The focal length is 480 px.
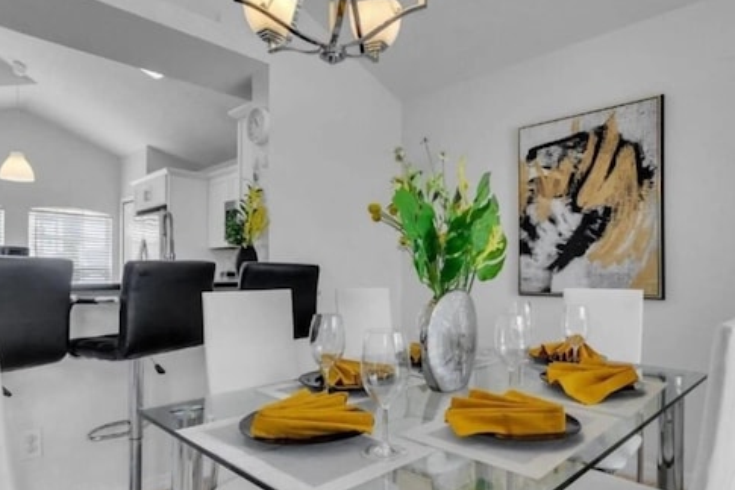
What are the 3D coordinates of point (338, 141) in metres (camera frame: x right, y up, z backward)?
(-0.16, 0.57, -2.69)

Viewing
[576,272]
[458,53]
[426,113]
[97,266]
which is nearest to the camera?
[458,53]

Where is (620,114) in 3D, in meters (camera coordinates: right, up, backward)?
(1.20, 0.61, -2.28)

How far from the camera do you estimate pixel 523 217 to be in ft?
8.64

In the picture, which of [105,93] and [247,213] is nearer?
[105,93]

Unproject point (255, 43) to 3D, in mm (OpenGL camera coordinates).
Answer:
(-378, 680, -1650)

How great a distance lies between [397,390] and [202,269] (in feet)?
4.21

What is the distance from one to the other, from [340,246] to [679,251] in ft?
5.53

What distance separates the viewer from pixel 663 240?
216cm

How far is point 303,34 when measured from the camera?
0.91 metres

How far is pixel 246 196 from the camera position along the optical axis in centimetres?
258

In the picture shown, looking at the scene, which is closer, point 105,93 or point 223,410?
point 223,410

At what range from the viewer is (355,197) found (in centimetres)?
280

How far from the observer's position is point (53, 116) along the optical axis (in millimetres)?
2753

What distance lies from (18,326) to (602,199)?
94.9 inches

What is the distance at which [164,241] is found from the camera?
3.35m

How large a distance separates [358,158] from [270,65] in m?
0.77

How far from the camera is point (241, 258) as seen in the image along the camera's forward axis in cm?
254

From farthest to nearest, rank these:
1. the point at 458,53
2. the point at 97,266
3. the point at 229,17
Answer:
the point at 97,266 → the point at 458,53 → the point at 229,17

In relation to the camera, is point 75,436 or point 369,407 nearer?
point 369,407

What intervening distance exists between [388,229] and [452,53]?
6.74ft

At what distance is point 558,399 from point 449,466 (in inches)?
19.3

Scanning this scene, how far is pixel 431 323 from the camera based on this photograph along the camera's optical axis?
3.87 feet
